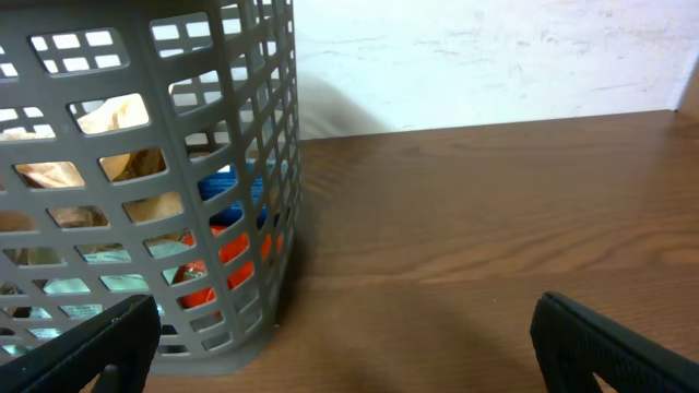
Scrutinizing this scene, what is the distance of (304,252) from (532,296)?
220 mm

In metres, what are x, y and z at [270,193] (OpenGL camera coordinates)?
(-0.053, 0.001, -0.250)

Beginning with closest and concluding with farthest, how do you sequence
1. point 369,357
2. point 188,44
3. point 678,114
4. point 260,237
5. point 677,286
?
point 260,237, point 369,357, point 677,286, point 188,44, point 678,114

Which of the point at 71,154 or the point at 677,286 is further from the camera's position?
the point at 677,286

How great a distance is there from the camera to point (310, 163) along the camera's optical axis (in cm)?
55.2

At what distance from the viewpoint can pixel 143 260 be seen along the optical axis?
0.572ft

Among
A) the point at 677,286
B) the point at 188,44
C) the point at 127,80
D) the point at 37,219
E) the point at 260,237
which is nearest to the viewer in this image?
the point at 127,80

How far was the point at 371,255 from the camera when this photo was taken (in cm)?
36.4

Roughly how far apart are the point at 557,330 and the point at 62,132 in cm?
16.9

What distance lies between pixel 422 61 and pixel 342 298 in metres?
0.409

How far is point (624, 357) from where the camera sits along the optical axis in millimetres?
63

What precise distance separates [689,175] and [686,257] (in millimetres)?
176

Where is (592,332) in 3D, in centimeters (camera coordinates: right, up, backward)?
(4.9, -2.7, -7.0)

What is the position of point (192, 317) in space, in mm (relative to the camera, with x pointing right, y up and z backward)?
(-90, -72, -207)

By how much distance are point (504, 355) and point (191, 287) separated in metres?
0.224

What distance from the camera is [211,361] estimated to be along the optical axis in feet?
0.834

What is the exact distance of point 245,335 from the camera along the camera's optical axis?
9.57 inches

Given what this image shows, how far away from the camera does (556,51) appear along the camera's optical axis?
555mm

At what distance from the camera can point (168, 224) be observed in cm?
16.7

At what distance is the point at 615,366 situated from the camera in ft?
0.213

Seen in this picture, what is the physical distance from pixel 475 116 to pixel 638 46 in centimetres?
26.2

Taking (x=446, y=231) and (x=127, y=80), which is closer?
(x=127, y=80)

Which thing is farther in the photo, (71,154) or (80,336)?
(71,154)
